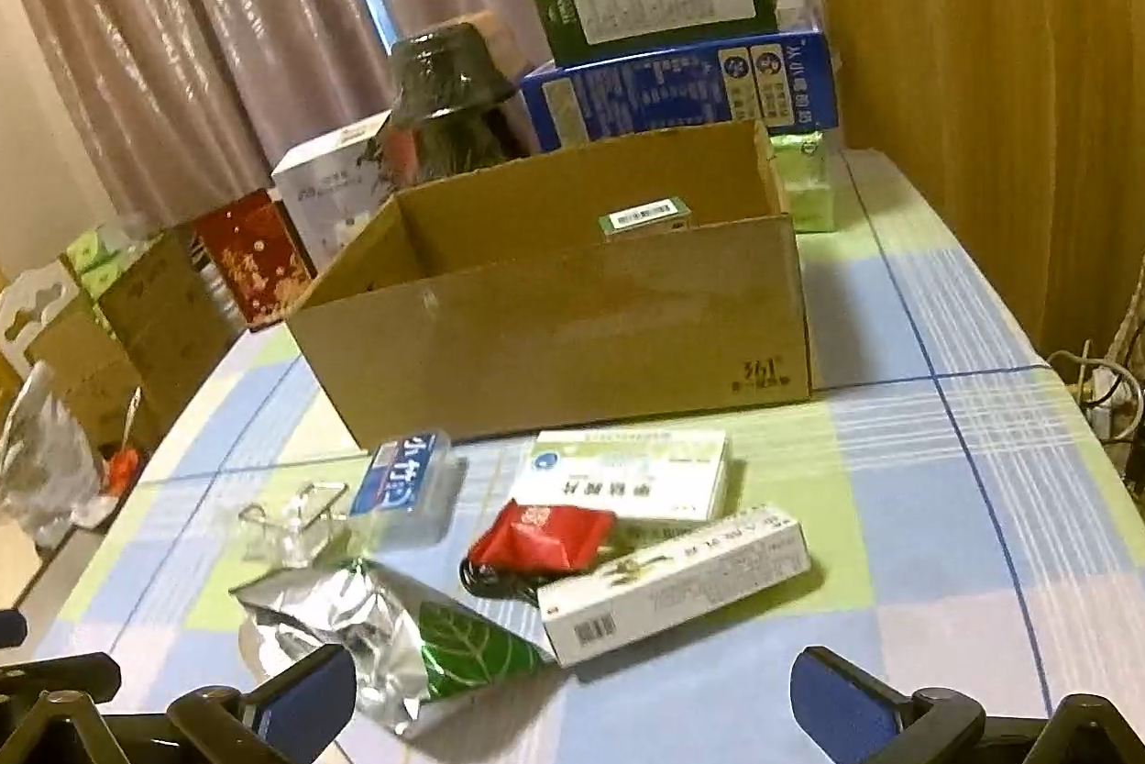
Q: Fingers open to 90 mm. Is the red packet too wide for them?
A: No
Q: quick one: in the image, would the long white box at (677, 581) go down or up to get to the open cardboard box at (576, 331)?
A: Up
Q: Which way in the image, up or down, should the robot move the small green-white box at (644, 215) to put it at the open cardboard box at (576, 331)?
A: Down
